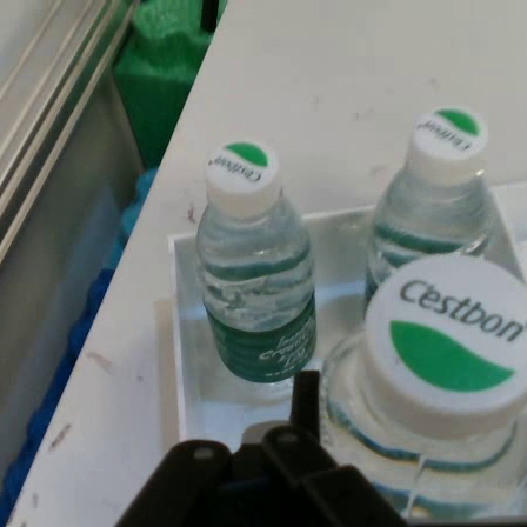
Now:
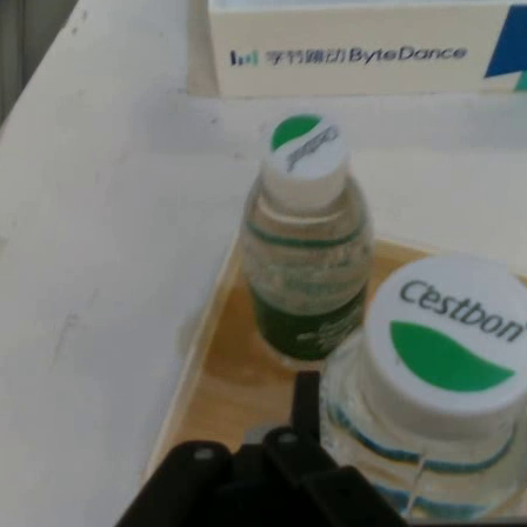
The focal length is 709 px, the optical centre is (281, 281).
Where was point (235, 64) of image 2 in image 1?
out of view
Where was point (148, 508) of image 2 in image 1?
on the gripper
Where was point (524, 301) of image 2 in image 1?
moved
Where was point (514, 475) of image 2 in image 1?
moved
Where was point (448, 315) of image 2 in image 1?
moved
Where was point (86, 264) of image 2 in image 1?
out of view
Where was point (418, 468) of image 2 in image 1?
moved
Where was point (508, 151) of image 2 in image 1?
out of view
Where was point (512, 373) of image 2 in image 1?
moved
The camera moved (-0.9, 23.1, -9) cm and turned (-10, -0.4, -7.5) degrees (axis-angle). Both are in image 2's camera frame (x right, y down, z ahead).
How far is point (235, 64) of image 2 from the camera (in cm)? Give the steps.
In image 1: out of view, so can't triangulate
Estimated depth ≈ 46.4 cm
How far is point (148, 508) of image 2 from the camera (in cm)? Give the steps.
In image 1: it moves with the camera, so can't triangulate
Estimated depth ≈ 11.5 cm
